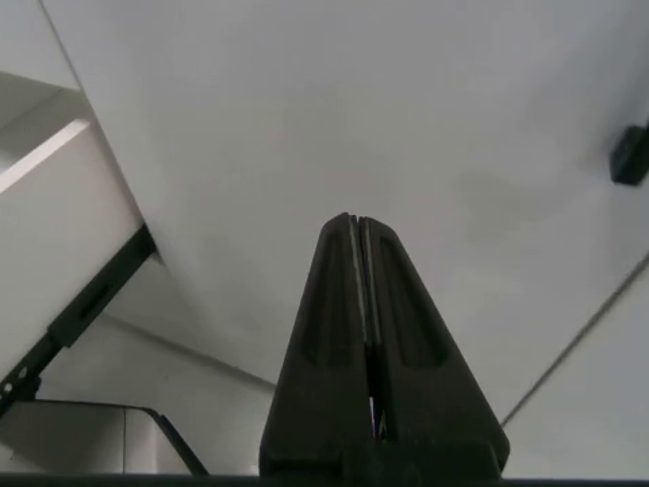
Q: Is pixel <257, 175> nearer the camera than pixel <288, 314>, or is it the reverse? Answer in a sentence.
A: The nearer one is pixel <257, 175>.
Q: How far away does pixel <606, 259> sit from the point where this was shot? Answer in a sentence.
A: That's 27.0 cm.
Q: Is pixel <218, 448> less than 200 cm away from where the picture was taken?
A: Yes
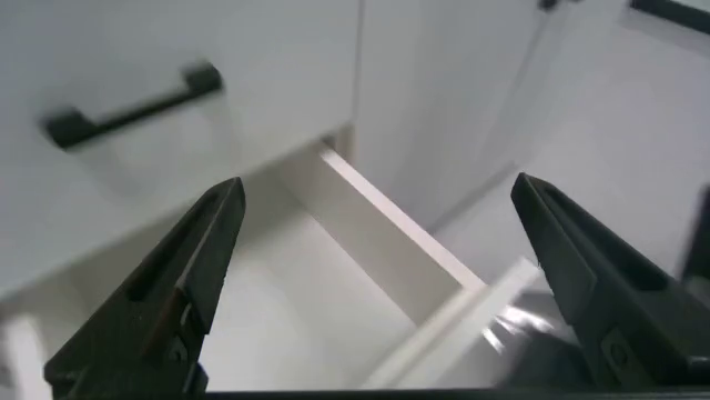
Q: Is pixel <435, 106> nearer the camera than pixel <365, 19>, or is it the reverse? Answer in a sentence.
A: The nearer one is pixel <365, 19>.
Q: How far away does pixel <338, 309> sit from the point where this was shot? Answer in a sentence.
A: That's 44.2 cm.
Q: Is pixel <321, 119> less than 60 cm away from where the picture was taken?
A: Yes
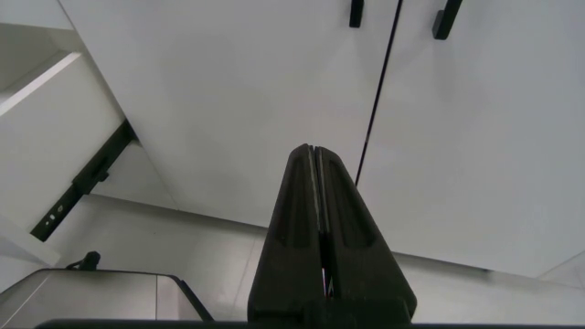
Q: Is pixel <245, 189> nearer the camera than pixel <226, 22>, or is it the reverse? Answer in a sentence.
A: The nearer one is pixel <226, 22>.
Q: How far away does pixel <116, 185> sit from the point where this was shot? Answer in a sentence.
A: That's 72.1 cm.
Q: Is pixel <490, 130> less than 74 cm away from where the picture was taken?
A: Yes
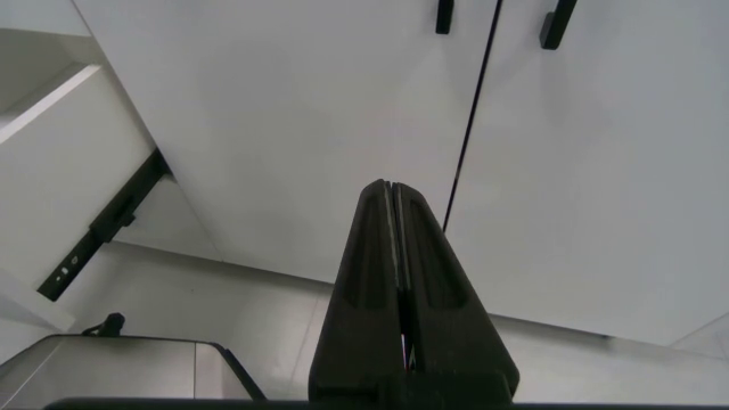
Q: Is pixel <506, 234> nearer the camera than pixel <116, 271>, or is it the reverse? Answer in a sentence.
A: The nearer one is pixel <506, 234>.
Q: How far away does pixel <557, 106> sit from the point where this was shot? Answer in a sentence.
A: That's 37.8 cm.
Q: Is pixel <694, 156> less than 70 cm away from where the picture was taken?
A: Yes
